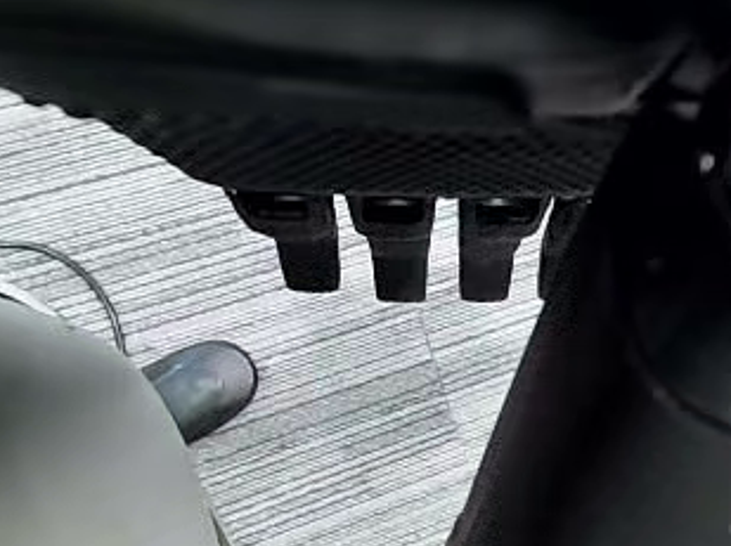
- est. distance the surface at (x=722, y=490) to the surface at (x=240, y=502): 600 millimeters
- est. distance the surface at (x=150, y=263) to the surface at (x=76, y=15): 580 millimeters
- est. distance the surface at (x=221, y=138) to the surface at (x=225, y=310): 550 millimeters
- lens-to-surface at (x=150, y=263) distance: 618 millimeters
